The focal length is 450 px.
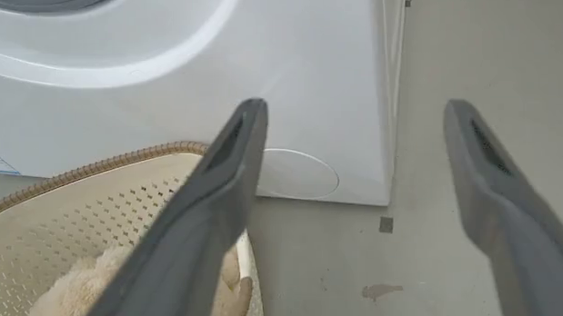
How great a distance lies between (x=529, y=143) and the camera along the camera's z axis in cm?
58.2

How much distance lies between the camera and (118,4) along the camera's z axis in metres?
0.389

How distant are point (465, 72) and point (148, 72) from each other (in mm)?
490

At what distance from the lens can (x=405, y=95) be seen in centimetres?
67.7

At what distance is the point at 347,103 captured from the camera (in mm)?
396

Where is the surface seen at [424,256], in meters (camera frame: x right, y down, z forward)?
(0.170, 0.118, 0.538)

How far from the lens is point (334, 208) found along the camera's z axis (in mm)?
600

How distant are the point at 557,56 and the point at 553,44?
0.090 ft

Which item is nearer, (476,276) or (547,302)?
(547,302)

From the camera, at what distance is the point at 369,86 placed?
1.219 feet

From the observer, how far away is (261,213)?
2.029 feet

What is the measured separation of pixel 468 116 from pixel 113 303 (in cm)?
7.7

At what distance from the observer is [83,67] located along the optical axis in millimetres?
472

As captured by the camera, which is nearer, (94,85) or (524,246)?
(524,246)

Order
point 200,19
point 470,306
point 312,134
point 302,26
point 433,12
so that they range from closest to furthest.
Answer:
1. point 302,26
2. point 200,19
3. point 312,134
4. point 470,306
5. point 433,12

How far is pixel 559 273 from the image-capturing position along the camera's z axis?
65mm

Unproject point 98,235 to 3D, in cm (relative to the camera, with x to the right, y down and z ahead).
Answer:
(-22.0, 9.1, 59.1)

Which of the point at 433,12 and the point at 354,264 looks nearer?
the point at 354,264

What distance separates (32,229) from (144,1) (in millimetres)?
316

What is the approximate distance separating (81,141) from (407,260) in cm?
41.7

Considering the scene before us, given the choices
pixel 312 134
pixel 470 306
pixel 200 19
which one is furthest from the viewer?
pixel 470 306

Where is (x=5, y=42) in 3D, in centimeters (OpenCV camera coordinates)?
(-28.0, -11.9, 47.1)

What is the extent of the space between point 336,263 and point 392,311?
0.281 feet
